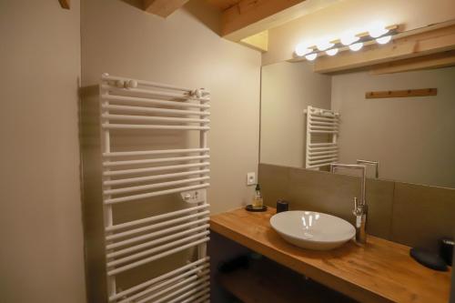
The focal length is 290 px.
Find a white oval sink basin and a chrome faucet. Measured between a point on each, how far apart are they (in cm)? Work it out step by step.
White oval sink basin: at (312, 229), depth ≈ 139.7 cm
Chrome faucet: at (358, 205), depth ≈ 131.4 cm
Offset across the image ≈ 22.6 cm
Depth offset = 139.7 − 131.4 = 8.3 cm
Total distance = √(offset across the image² + depth offset²) = √(22.6² + 8.3²) = 24.1 cm
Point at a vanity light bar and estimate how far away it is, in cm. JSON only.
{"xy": [352, 45], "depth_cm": 142.1}
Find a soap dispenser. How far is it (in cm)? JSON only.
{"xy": [257, 201], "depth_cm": 171.8}
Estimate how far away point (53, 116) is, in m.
1.020
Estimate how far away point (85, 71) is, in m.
1.149
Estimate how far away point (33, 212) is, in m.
0.968
